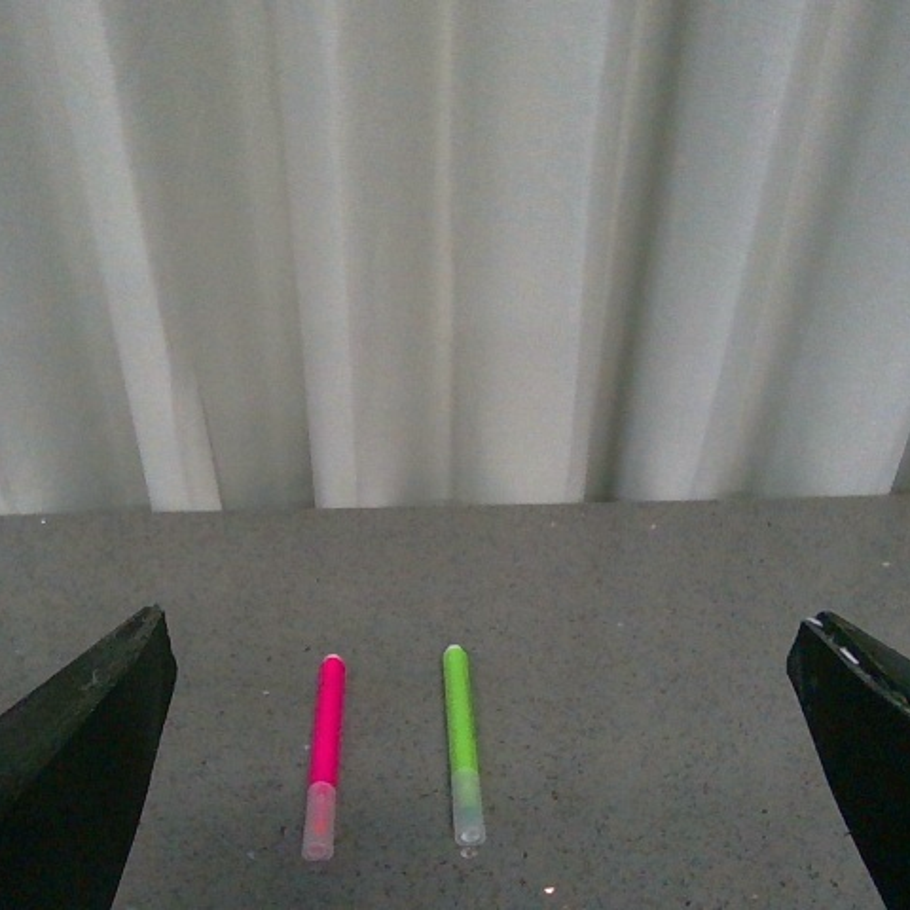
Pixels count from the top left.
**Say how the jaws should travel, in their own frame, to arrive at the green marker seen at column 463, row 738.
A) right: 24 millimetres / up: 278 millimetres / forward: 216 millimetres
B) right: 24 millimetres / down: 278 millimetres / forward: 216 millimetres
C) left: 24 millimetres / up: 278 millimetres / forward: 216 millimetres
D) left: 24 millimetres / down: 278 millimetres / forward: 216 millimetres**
B

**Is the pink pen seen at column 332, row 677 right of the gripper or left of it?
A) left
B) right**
A

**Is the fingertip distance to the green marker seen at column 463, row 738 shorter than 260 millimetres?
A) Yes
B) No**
B

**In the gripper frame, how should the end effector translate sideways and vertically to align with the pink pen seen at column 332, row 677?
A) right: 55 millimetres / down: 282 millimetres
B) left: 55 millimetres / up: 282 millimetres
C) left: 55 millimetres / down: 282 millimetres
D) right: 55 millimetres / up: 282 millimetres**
C

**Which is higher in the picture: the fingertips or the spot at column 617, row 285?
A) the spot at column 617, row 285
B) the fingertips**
A

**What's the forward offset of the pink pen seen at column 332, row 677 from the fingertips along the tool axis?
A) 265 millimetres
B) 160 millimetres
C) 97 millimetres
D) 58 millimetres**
A

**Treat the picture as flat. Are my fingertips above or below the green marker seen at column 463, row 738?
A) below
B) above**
B

